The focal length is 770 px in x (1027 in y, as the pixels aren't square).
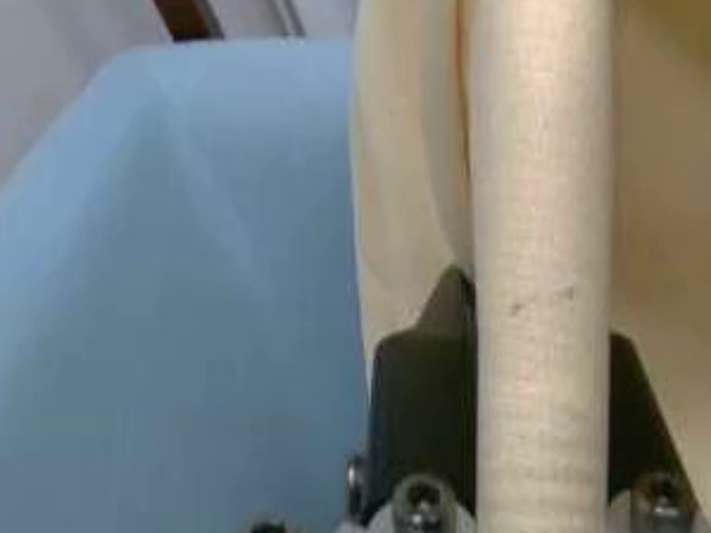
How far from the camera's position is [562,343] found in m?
0.10

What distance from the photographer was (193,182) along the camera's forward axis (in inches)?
26.46

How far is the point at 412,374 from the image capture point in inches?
4.61

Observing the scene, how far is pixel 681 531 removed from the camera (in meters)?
0.09

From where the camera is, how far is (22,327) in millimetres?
535

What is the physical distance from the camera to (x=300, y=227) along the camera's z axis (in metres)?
0.72

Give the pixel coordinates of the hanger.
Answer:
[533, 277]

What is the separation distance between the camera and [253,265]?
0.72 meters

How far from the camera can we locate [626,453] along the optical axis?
0.10m
